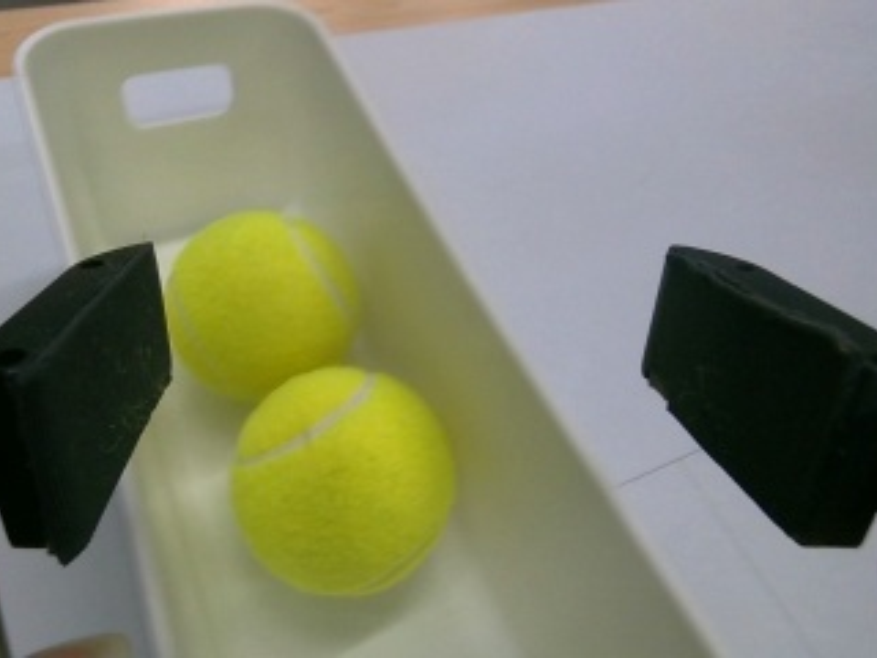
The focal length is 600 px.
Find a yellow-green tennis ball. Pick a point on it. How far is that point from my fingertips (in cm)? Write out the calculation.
Where the fingertips would meet: at (396, 303), depth ≈ 10.8 cm
Yellow-green tennis ball: at (343, 464), depth ≈ 15.8 cm
Ahead = object depth - fingertip depth = 15.8 - 10.8 = 5.0 cm
Right of the fingertips ≈ -1.2 cm
Down from the fingertips ≈ 4.0 cm
Straight-line distance = √(ahead² + right² + down²) = √(5.0² + (-1.2)² + 4.0²) = 6.5 cm
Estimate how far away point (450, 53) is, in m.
0.373
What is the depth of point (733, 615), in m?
0.209
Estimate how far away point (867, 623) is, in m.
0.214
